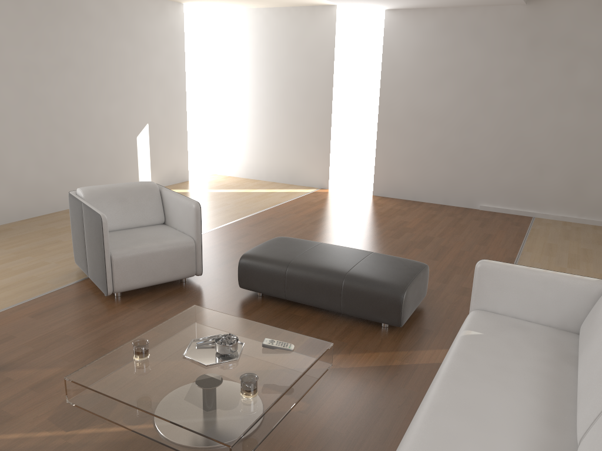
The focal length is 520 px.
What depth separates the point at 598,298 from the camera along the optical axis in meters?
2.65

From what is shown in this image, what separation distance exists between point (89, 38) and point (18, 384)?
15.5 feet

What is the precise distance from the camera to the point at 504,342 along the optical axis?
2.57 meters

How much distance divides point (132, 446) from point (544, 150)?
19.1 ft

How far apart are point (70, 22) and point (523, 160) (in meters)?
5.64

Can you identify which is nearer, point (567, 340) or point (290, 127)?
point (567, 340)

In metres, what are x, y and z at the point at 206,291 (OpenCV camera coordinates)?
(-0.73, 0.51, 4.02)

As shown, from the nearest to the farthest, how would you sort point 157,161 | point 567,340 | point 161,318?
point 567,340 → point 161,318 → point 157,161

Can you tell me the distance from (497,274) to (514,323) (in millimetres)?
274

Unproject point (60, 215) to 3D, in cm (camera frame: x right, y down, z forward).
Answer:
(-277, -12, 602)

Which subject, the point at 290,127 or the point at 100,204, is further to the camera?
the point at 290,127

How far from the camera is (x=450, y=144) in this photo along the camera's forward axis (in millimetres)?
6880

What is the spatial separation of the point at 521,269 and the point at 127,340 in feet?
7.73

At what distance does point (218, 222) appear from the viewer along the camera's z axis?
5.93 metres

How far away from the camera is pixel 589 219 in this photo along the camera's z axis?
6.30 meters

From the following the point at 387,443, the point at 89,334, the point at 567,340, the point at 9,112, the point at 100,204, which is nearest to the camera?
the point at 387,443

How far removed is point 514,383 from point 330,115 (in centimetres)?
585

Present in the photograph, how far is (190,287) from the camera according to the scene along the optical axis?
4.08m

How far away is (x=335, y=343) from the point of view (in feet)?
10.8

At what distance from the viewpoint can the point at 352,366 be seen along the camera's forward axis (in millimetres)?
3033

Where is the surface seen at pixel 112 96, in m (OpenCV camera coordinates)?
(-2.39, -1.65, 6.62)

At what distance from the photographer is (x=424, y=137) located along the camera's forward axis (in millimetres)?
7026

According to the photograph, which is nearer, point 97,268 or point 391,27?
point 97,268
